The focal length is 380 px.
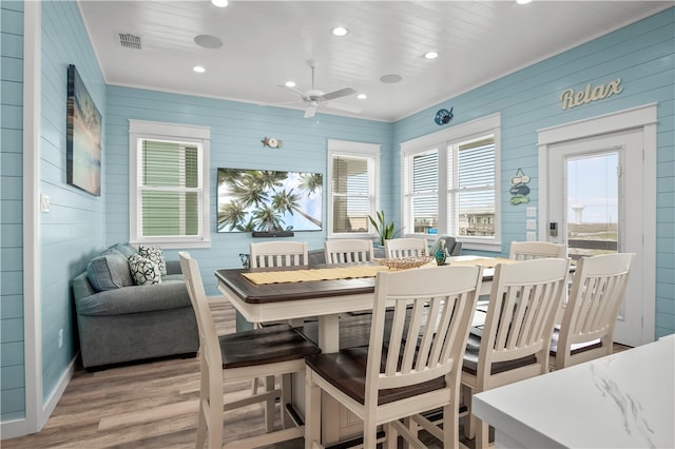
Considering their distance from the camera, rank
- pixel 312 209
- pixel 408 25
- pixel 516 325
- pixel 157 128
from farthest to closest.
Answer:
pixel 312 209 → pixel 157 128 → pixel 408 25 → pixel 516 325

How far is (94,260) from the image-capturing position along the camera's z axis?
123 inches

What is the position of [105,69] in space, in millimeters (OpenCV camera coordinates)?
(-2787, -1873, 4621)

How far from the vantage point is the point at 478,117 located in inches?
203

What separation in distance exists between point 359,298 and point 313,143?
4894 mm

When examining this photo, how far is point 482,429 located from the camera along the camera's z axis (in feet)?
5.34

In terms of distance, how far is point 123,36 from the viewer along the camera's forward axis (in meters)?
3.80

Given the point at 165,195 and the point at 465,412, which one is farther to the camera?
the point at 165,195

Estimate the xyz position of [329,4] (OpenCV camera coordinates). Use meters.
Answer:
(-0.07, -1.87, 3.26)

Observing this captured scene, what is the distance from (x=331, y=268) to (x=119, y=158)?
13.3ft

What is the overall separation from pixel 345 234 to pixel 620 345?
160 inches

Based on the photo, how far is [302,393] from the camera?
2.00 metres

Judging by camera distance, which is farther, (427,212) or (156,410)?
(427,212)

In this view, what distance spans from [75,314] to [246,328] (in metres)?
1.41

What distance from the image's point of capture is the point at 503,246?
4832 mm

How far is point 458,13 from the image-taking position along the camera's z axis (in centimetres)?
339

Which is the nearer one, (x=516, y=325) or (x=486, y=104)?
(x=516, y=325)

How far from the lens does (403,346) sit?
1824 mm

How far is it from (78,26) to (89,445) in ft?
10.7

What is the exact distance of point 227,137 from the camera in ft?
18.8

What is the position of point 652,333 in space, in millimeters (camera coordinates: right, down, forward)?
(2772, 961, 3379)

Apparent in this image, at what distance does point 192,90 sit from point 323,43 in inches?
91.7

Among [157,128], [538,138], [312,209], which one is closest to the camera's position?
[538,138]
